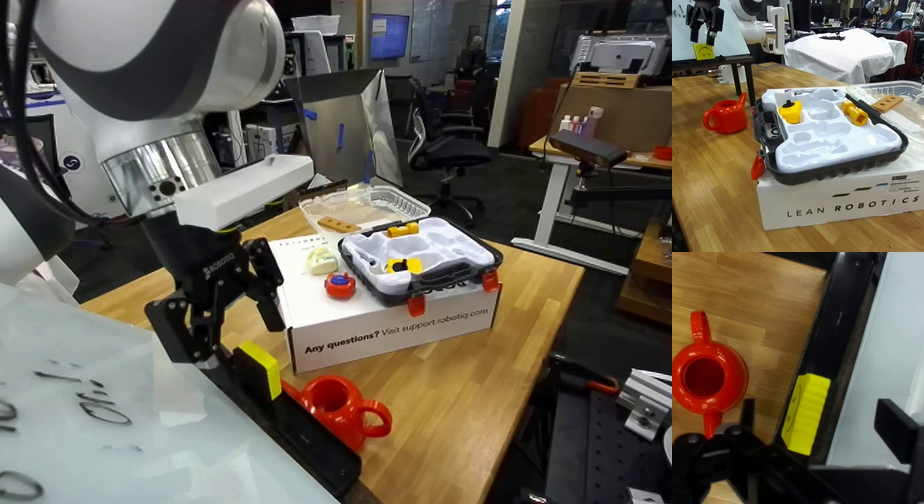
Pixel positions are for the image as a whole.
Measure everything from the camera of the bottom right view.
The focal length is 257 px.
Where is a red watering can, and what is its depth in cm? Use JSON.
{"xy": [736, 381], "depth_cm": 33.7}
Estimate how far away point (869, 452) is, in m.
0.209
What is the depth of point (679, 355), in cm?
33.8
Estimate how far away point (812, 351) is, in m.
0.212
